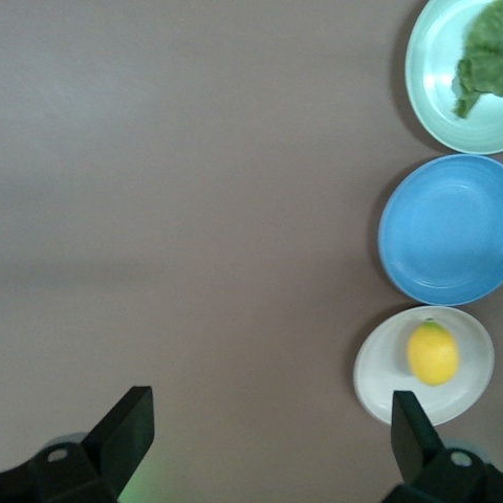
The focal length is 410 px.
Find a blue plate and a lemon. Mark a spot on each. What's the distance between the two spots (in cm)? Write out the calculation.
Blue plate: at (457, 220), depth ≈ 52.9 cm
Lemon: at (432, 345), depth ≈ 52.6 cm
Difference in the image plane ≈ 16.6 cm
Depth difference = 52.9 - 52.6 = 0.3 cm
Straight-line distance = √(difference in the image plane² + depth difference²) = √(16.6² + 0.3²) = 16.6 cm
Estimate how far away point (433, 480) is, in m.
0.095
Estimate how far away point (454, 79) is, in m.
0.469
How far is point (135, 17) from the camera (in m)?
0.436
